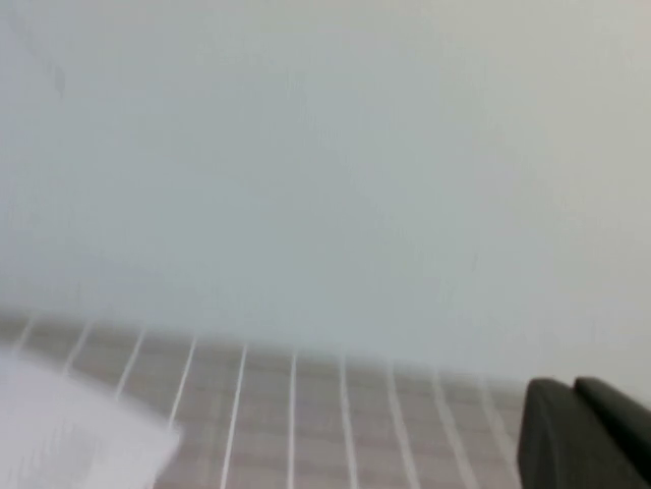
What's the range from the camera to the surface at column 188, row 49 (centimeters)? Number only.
50.3
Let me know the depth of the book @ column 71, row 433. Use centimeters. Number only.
43.7
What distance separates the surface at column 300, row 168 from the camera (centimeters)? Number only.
54.7
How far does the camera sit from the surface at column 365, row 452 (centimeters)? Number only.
49.0
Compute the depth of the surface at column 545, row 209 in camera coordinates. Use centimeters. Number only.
57.7
